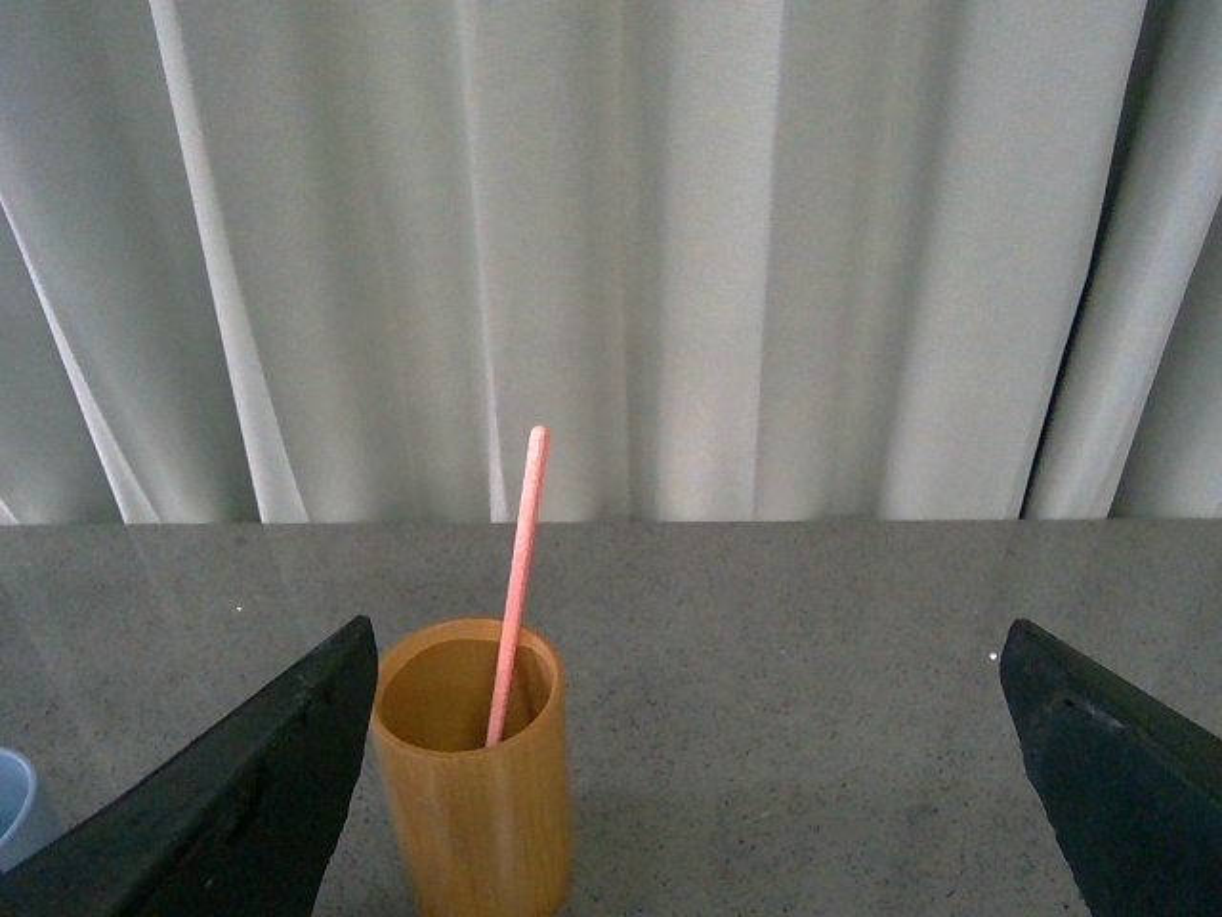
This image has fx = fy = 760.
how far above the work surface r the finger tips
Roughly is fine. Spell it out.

Twenty-nine centimetres

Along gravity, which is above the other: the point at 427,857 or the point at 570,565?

The point at 427,857

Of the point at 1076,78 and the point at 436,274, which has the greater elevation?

The point at 1076,78

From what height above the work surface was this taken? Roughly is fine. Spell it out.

Thirty-six centimetres

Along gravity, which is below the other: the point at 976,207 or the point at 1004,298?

The point at 1004,298

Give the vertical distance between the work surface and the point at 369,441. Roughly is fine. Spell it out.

Seven centimetres

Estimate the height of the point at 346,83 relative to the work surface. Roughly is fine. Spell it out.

Thirty-four centimetres

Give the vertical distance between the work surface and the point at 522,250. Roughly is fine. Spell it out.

Twenty-three centimetres

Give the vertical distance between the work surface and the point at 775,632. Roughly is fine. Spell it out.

Zero centimetres

